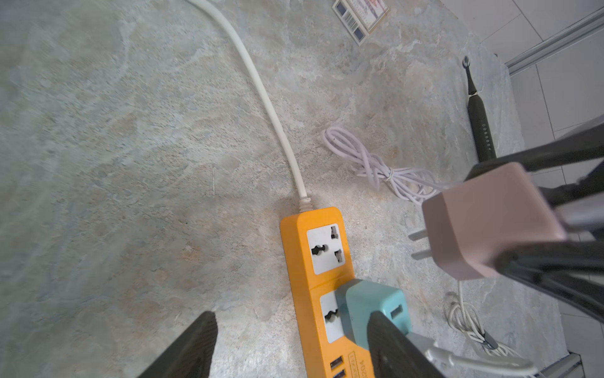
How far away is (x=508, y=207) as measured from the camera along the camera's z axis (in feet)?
0.328

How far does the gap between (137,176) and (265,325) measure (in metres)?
0.139

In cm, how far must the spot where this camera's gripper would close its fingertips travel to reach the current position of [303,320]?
8.6

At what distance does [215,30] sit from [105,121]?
0.118 meters

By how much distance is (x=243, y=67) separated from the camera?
19.6cm

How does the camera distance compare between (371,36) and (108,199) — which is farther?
(371,36)

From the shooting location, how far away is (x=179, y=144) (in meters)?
0.159

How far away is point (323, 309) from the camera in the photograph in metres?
0.161

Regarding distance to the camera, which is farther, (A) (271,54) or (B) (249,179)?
(A) (271,54)

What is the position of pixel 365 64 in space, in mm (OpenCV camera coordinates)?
(97, -169, 284)

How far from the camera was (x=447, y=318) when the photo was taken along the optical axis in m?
0.275

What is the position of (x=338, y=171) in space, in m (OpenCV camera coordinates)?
(0.049, -0.027, 0.230)

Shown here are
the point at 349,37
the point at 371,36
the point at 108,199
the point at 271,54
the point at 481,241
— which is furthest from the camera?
the point at 371,36

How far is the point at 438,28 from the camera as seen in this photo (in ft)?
1.376

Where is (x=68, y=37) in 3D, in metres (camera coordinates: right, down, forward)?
(-0.147, -0.099, 0.139)

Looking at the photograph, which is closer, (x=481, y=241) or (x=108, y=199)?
(x=481, y=241)

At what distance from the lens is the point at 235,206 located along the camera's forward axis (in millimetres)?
171

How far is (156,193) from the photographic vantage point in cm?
14.7

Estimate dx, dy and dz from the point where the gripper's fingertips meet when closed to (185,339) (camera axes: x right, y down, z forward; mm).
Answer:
(-39, -4, -20)

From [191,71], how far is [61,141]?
0.097 m

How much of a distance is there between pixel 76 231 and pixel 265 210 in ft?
0.394

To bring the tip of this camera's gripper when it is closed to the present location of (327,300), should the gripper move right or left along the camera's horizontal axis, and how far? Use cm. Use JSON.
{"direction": "right", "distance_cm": 2.7}

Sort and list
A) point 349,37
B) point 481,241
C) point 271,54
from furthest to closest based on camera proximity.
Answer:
point 349,37 > point 271,54 > point 481,241

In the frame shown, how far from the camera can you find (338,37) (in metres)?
0.267

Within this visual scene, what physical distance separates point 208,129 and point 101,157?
0.070 m

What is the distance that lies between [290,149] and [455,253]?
0.462 feet

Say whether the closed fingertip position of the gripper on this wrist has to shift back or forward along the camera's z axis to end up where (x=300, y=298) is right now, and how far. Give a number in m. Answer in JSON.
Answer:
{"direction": "forward", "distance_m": 0.075}
